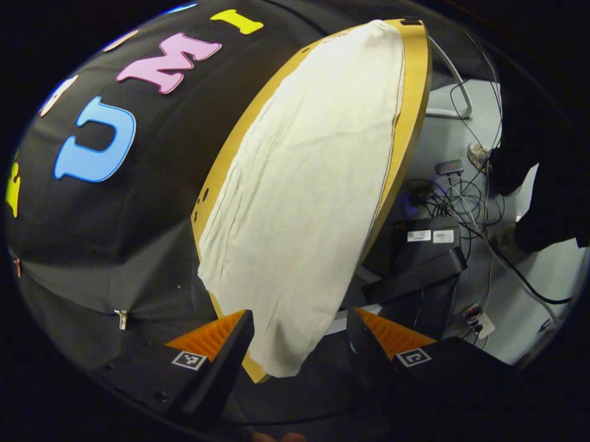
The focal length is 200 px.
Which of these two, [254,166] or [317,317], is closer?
[317,317]

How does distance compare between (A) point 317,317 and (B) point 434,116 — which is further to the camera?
(B) point 434,116

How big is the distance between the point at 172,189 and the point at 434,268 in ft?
2.903

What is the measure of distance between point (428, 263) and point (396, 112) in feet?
1.263

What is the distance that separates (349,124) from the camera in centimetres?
19.3

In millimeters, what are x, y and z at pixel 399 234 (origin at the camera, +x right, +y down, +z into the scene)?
(305, 43, 515)

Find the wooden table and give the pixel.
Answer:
[414,97]

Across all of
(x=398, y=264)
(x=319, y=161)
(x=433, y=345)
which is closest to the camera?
(x=433, y=345)

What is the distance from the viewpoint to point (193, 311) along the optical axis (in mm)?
578

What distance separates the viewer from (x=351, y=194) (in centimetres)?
16.9

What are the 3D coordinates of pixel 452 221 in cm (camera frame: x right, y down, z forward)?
(39.9, 0.0, 38.4)

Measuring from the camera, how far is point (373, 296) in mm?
460

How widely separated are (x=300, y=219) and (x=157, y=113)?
2.105 ft

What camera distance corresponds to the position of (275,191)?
0.263m

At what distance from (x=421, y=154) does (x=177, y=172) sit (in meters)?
1.084

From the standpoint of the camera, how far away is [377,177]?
0.504ft

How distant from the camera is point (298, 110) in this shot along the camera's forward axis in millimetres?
281

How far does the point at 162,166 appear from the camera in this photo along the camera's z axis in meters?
0.569
